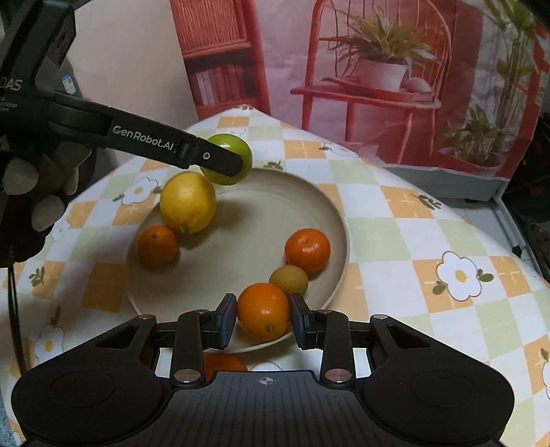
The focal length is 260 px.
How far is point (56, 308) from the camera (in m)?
0.212
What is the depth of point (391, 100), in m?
0.589
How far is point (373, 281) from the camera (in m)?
0.205
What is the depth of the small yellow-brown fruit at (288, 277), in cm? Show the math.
Actual span ≈ 2.7 cm
Opposite edges: (276, 269), (306, 290)
Apparent span = sqrt((306 - 276)^2 + (290 - 269)^2) = 37 px
Distance from the camera = focal length * actual span / apparent span = 260 * 2.7 / 37 = 19.0 cm
